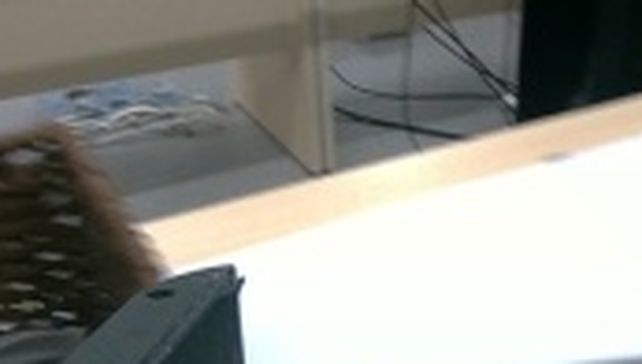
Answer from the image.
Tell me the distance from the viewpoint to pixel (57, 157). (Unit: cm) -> ~36.6 cm.
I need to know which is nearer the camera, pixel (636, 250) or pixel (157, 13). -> Pixel (636, 250).
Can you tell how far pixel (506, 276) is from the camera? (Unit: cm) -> ~45.0 cm.
